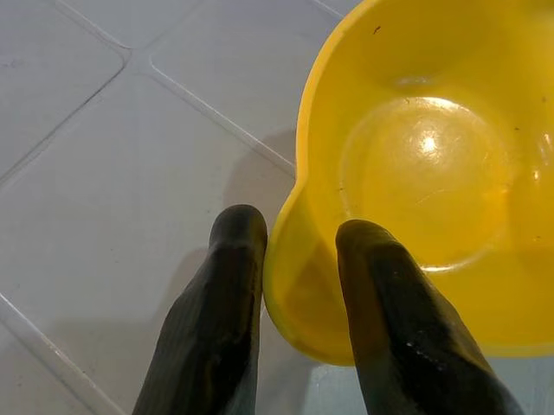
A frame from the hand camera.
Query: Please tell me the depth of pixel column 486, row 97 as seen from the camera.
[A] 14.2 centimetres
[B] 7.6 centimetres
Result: [A] 14.2 centimetres
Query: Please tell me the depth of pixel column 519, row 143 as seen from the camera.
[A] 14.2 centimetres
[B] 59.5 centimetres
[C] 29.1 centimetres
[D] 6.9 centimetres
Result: [A] 14.2 centimetres
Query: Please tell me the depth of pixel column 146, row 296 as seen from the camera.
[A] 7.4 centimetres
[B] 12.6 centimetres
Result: [B] 12.6 centimetres
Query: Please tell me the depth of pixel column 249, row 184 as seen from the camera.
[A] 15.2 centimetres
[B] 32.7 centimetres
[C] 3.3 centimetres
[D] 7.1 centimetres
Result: [A] 15.2 centimetres
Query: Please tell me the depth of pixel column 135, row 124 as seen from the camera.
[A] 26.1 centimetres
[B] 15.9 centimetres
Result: [B] 15.9 centimetres
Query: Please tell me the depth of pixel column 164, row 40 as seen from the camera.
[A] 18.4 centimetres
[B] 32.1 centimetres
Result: [A] 18.4 centimetres
